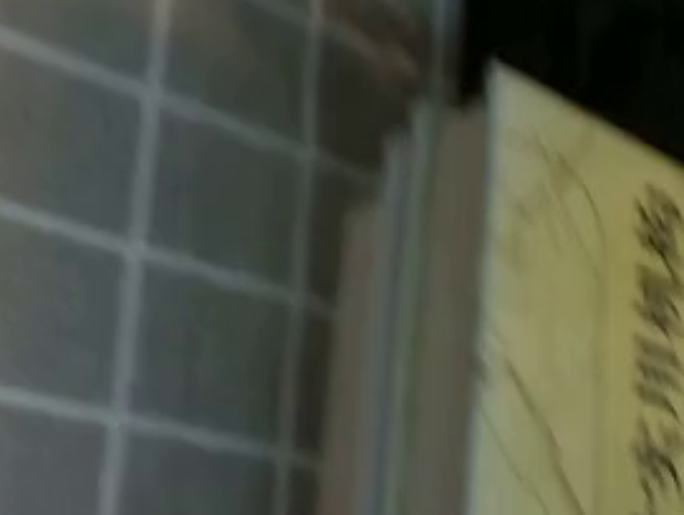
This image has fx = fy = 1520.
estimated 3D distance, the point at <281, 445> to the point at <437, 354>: 6.6 centimetres.
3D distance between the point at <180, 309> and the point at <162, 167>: 3.6 centimetres.
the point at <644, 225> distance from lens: 36.3 centimetres.
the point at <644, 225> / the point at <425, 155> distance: 5.5 centimetres.
